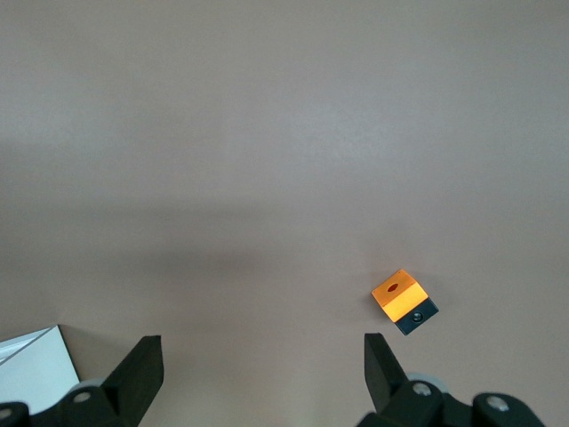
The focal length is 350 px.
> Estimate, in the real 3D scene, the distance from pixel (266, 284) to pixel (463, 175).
I'd say 0.400 m.
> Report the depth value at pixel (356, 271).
0.626 m or so.
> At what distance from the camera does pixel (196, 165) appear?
Maybe 0.596 m.
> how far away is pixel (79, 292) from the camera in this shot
The camera is 0.630 m from pixel (79, 292).
